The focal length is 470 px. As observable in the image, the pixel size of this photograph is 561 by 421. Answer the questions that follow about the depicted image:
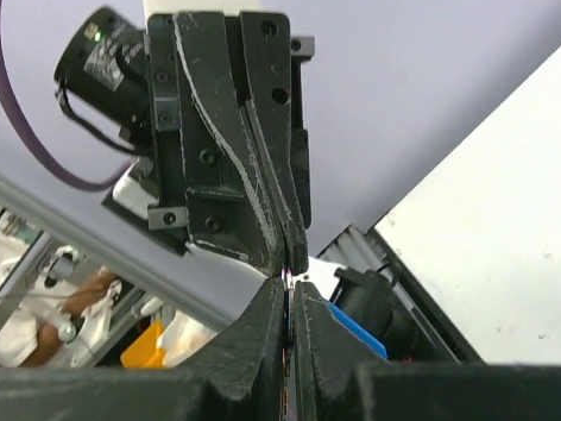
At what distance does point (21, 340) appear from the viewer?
134.2 cm

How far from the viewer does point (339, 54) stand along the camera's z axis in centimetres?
72.9

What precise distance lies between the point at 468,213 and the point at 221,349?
65.0 centimetres

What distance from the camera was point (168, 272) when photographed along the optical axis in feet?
2.64

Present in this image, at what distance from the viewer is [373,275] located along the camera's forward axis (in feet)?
1.81

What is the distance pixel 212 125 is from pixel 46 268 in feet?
2.89

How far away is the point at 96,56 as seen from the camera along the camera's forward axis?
27.1cm

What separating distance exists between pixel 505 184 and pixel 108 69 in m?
0.57

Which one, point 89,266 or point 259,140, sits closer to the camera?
point 259,140

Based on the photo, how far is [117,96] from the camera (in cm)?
27.8

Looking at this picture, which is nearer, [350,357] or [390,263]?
[350,357]

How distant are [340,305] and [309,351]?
0.46m

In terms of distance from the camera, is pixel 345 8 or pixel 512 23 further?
pixel 512 23

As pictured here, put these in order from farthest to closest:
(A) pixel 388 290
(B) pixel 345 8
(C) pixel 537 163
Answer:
1. (B) pixel 345 8
2. (C) pixel 537 163
3. (A) pixel 388 290

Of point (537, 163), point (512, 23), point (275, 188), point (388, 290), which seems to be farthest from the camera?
point (512, 23)

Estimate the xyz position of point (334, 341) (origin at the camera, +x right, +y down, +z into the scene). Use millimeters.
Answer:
(11, 26, 92)

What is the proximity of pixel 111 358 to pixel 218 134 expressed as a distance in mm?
1391

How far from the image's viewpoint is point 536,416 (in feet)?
0.10

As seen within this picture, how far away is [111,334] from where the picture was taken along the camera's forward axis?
1.34 meters

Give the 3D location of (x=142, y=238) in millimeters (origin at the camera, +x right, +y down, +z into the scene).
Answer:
(-223, 46, 763)

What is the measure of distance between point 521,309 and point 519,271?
52 mm

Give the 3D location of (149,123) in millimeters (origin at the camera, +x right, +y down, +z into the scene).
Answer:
(-79, -52, 287)

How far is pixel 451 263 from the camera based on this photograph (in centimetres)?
64.2
